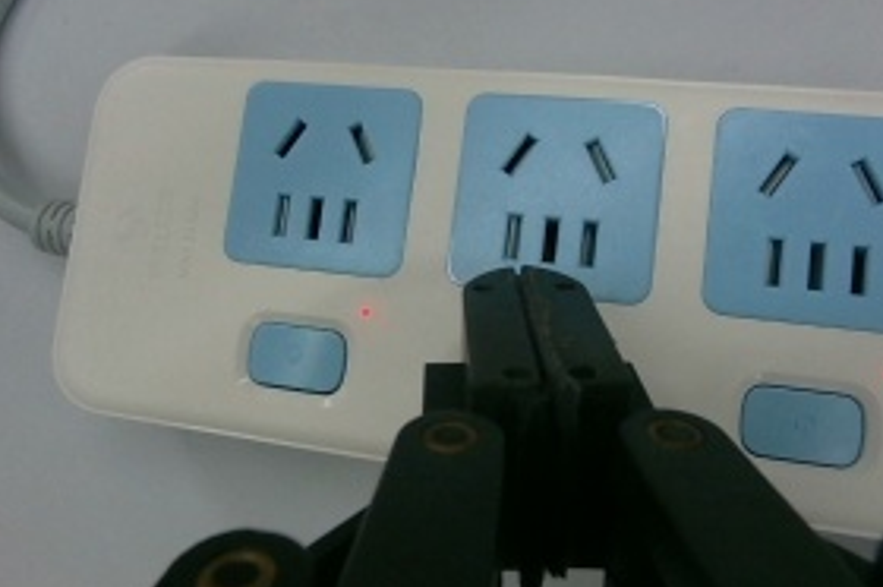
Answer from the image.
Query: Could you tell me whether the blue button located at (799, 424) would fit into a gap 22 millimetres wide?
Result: Yes
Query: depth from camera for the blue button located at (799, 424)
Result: 105 millimetres
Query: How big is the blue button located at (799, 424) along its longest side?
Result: 18 millimetres
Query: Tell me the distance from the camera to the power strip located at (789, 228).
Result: 108 millimetres
